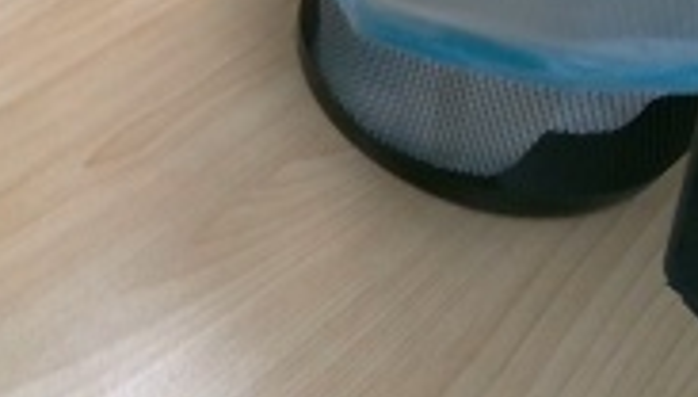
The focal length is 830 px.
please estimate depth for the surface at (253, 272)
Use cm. 31.9 cm
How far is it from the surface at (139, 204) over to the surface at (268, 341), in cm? 7.5 cm
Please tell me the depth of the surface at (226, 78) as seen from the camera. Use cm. 37.2 cm
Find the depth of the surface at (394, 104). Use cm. 35.1 cm
